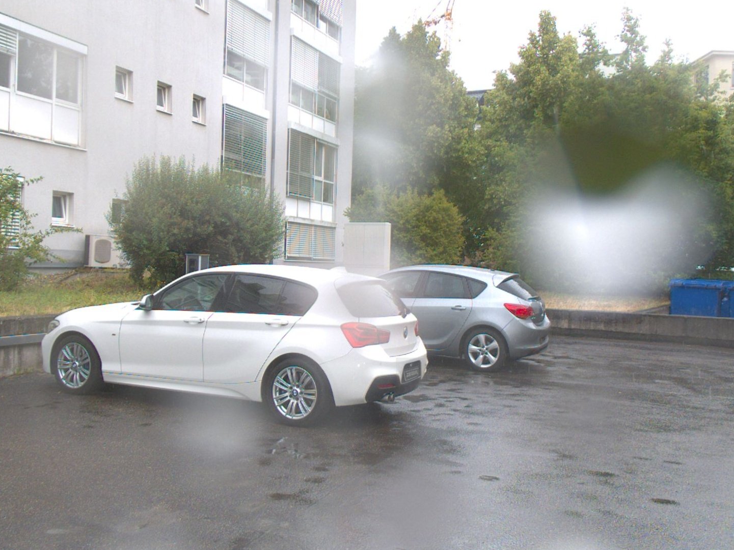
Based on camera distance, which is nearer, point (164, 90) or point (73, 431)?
point (73, 431)

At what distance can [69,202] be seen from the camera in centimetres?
1849

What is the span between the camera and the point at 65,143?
1831 cm

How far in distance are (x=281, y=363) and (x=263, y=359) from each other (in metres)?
0.18

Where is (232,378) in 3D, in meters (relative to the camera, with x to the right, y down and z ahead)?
(-1.31, 0.96, 7.95)

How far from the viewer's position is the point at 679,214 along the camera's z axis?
79.8ft

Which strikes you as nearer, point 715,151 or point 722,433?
point 722,433

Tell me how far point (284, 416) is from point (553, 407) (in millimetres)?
3114

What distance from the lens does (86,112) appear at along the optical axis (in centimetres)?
1878

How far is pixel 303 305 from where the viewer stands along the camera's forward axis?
7.66 metres

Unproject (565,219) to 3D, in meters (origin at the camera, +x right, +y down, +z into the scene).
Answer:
(6.13, -1.63, 25.66)

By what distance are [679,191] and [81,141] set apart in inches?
655

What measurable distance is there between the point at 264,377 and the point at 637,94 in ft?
65.6

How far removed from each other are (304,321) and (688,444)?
11.8ft

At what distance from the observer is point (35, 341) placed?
9.88 m

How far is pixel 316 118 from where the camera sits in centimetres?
3074

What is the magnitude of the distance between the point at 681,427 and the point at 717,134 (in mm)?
17652

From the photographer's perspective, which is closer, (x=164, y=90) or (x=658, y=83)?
(x=164, y=90)

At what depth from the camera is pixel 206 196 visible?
50.4ft

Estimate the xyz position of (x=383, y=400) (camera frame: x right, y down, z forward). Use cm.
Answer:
(15, 112, 774)

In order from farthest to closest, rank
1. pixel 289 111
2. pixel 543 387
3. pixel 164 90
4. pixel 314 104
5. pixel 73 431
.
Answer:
pixel 314 104 > pixel 289 111 > pixel 164 90 > pixel 543 387 > pixel 73 431

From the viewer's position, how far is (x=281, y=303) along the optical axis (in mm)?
7891

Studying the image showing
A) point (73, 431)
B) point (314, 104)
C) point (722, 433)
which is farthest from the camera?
point (314, 104)
